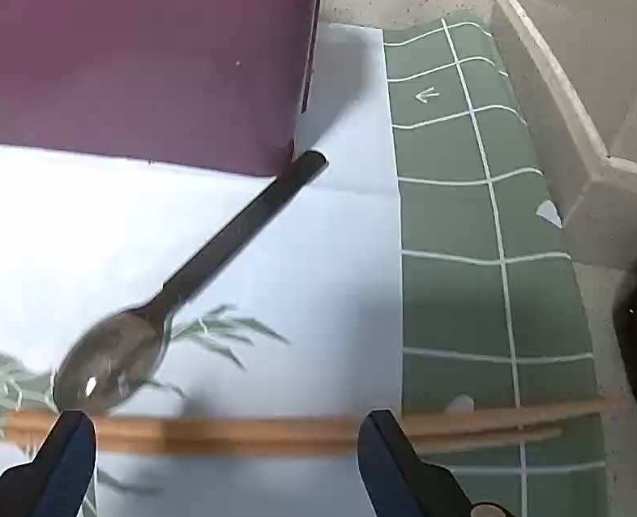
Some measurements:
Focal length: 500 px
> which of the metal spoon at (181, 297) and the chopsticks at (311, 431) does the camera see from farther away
The metal spoon, by depth.
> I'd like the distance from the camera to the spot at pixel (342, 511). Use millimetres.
150 mm.
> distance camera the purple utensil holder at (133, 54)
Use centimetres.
The purple utensil holder at (133, 54) sits about 18.9 cm away.
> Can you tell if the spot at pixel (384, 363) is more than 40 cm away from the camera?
No
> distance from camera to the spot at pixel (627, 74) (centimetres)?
About 18.6 cm from the camera.
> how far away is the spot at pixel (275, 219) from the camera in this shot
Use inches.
It's 8.8 in away.
